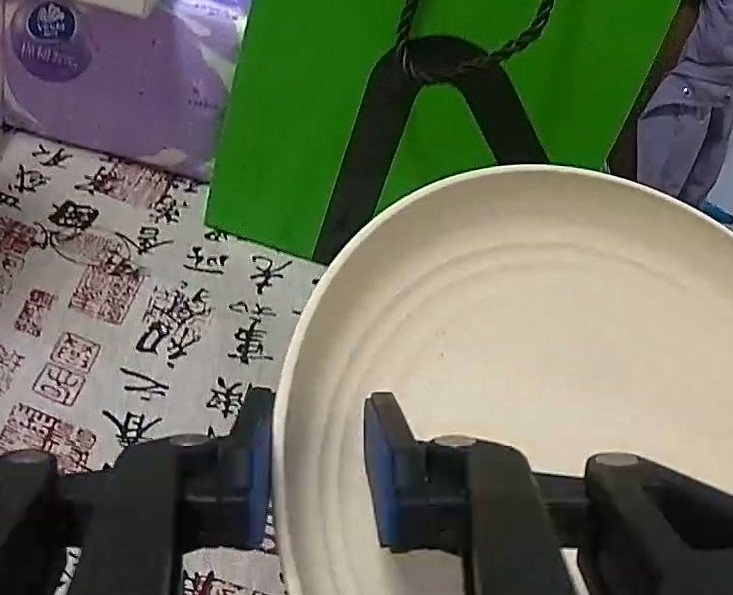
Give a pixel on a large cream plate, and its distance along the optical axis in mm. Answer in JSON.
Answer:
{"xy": [578, 350], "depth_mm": 208}

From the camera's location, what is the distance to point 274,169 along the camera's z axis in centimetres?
34.1

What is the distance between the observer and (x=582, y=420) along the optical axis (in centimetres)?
19.9

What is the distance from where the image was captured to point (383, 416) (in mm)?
128

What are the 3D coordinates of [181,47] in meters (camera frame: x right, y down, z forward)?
(-0.087, -0.118, 0.331)

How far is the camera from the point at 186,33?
0.33 metres

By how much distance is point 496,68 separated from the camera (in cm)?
29.8

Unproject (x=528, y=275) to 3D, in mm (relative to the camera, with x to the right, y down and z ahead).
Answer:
(46, -6, 211)

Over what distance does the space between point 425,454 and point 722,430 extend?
0.452 feet

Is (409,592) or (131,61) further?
(131,61)

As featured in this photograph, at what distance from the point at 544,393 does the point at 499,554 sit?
13.0 centimetres

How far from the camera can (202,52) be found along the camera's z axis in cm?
33.2

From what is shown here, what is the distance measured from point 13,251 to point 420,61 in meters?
0.20

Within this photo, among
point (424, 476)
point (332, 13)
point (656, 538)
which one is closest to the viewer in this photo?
point (656, 538)

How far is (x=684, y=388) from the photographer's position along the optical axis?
0.687 feet

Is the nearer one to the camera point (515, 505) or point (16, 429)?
point (515, 505)

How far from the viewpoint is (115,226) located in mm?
346

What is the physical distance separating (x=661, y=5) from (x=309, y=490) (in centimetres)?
24.1

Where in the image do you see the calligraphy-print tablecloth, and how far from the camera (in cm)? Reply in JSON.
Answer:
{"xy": [50, 320], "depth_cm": 29.4}
